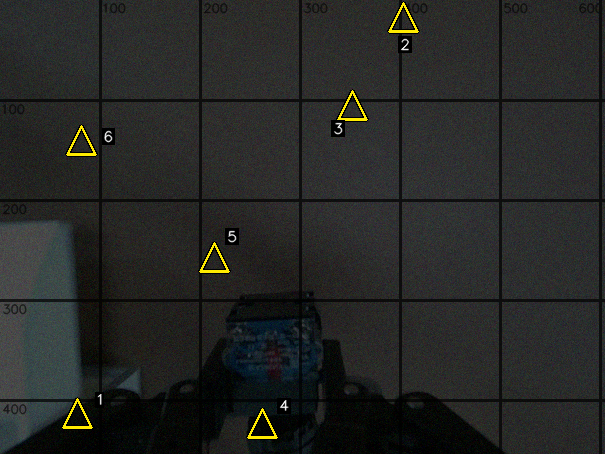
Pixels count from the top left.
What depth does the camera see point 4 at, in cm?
14.2 cm
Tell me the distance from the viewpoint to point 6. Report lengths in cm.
39.1 cm
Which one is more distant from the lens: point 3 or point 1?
Point 3
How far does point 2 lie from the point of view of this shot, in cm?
35.2 cm
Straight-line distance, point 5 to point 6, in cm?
19.2 cm
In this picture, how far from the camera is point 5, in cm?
38.4 cm
